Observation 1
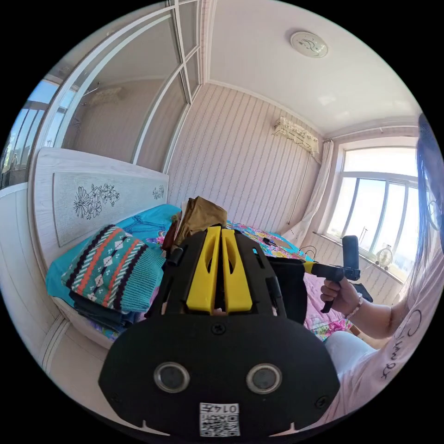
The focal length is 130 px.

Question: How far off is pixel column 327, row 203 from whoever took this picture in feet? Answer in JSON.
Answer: {"estimate_ft": 7.5}

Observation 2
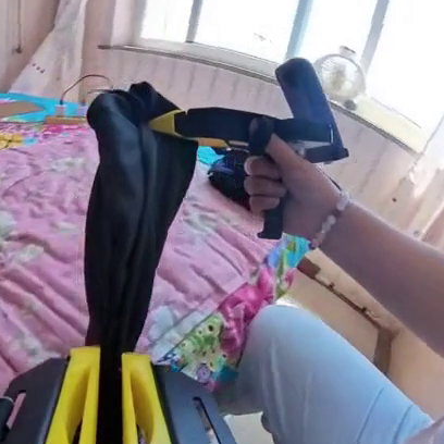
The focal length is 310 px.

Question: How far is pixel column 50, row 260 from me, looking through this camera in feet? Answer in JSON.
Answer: {"estimate_ft": 1.7}

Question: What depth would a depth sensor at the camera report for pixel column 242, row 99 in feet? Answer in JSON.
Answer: {"estimate_ft": 6.5}

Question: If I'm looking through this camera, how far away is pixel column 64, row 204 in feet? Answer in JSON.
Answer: {"estimate_ft": 2.3}

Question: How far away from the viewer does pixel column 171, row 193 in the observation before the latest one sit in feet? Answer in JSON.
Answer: {"estimate_ft": 8.1}

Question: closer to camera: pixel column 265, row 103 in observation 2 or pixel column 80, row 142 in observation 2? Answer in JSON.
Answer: {"estimate": "pixel column 80, row 142 in observation 2"}

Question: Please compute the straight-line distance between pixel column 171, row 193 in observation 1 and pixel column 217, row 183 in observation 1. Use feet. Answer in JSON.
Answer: {"estimate_ft": 3.1}

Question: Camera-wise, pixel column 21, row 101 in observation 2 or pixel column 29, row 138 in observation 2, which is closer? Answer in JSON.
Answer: {"estimate": "pixel column 29, row 138 in observation 2"}

